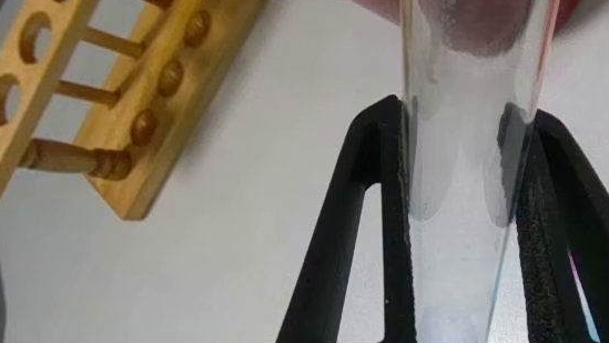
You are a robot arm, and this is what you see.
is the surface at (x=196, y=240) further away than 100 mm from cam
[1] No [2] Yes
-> [2]
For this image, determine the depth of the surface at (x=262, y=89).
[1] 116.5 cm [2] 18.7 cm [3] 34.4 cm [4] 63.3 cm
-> [3]
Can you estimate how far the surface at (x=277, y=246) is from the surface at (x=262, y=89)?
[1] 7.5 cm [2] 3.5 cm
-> [1]
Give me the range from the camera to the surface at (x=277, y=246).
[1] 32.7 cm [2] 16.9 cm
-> [1]
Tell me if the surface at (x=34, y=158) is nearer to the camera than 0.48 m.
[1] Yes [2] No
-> [1]
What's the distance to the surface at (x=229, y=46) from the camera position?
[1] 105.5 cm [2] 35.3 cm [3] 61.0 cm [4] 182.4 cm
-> [2]
